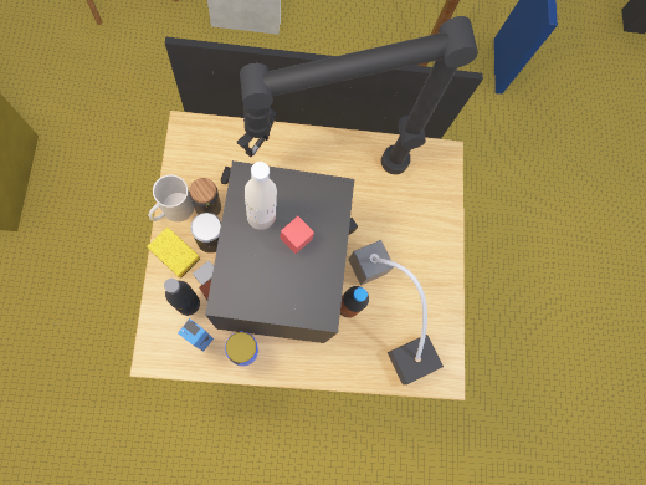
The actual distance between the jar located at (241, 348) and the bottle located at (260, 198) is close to 0.37 metres.
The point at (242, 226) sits 1.05 metres from the camera.
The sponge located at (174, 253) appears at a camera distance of 1.24 metres.
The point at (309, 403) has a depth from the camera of 2.01 metres.
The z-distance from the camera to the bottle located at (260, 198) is 0.90 metres.
